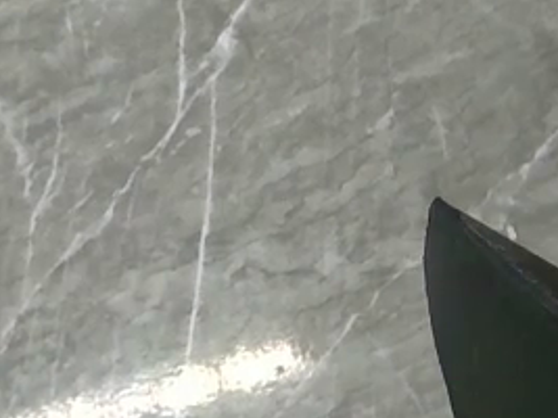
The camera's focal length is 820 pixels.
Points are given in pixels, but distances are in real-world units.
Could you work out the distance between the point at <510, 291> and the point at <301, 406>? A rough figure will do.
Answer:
Roughly 31 cm.
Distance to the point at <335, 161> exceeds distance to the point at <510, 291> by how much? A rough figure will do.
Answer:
Depth difference is 32 cm.
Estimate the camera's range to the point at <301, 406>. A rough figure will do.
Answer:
The depth is 41 cm.
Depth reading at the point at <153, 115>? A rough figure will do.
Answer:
It's about 47 cm away.
